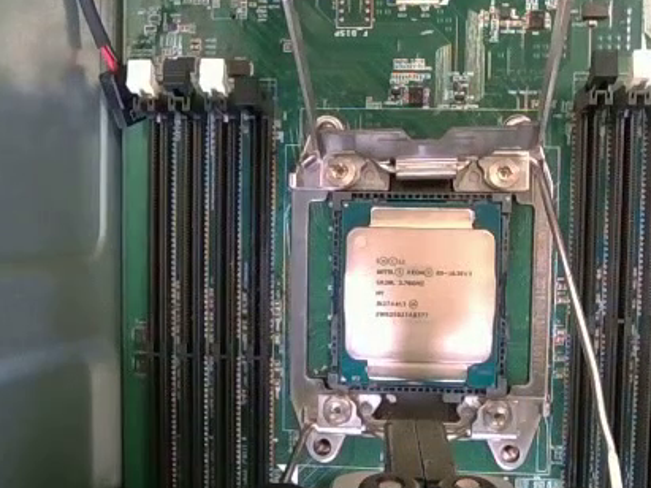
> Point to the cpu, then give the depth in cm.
[420, 295], 17.7 cm
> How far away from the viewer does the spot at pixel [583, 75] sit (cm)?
17.8 cm
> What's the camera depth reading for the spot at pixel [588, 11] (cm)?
17.7 cm
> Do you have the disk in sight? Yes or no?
no
